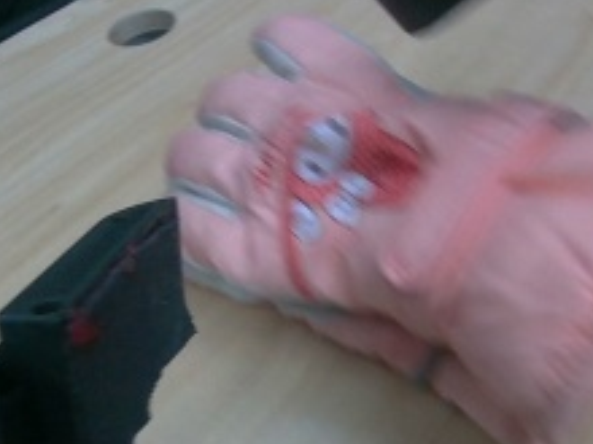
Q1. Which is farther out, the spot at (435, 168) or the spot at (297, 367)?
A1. spot at (297, 367)

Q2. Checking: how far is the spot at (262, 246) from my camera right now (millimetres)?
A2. 216

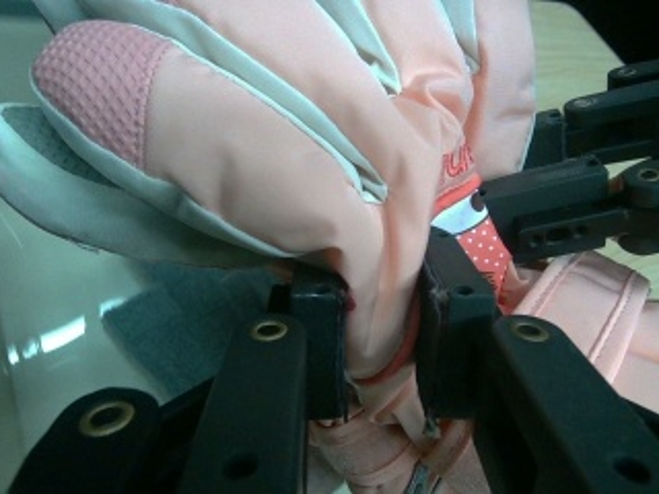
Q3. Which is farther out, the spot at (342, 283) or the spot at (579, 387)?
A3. spot at (342, 283)

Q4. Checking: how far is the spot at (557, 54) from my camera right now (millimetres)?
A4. 537

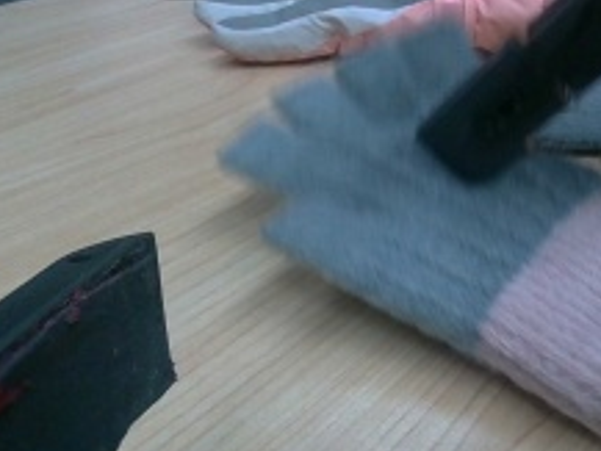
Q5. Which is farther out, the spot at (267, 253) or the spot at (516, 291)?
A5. spot at (267, 253)

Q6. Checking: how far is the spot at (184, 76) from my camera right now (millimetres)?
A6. 340

